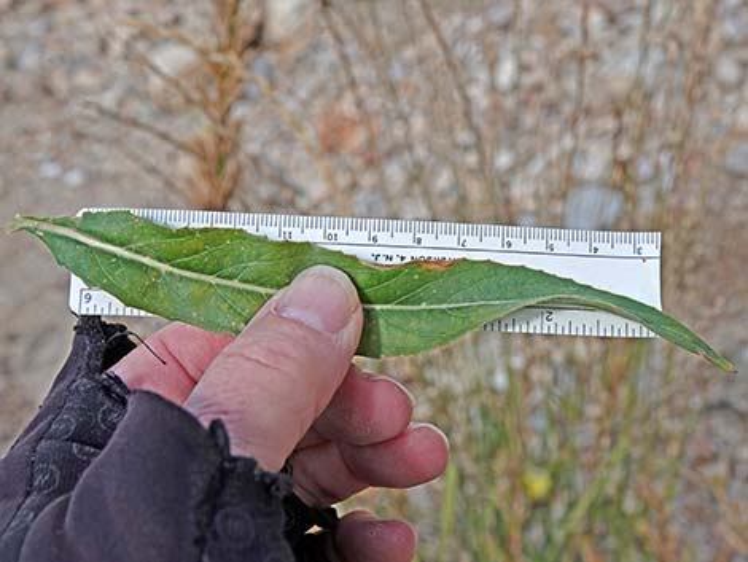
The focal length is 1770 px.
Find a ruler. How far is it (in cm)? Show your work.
Location: (448, 242)
Opposite edges: (89, 209), (658, 271)
Size in pixels = √((658 − 89)² + (271 − 209)²) = 572 px
Physical size ≈ 13.1 cm
Distance = focal length × physical size / size in pixels = 1770 × 13.1 / 572 = 40.5 cm
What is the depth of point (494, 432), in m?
0.56
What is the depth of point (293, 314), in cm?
36.8
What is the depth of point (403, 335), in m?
0.38
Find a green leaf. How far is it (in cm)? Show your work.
Location: (260, 269)
Opposite edges: (11, 225), (731, 365)
Size in pixels = √((731 − 11)² + (365 − 225)²) = 733 px
Physical size ≈ 15.9 cm
Distance = focal length × physical size / size in pixels = 1770 × 15.9 / 733 = 38.4 cm
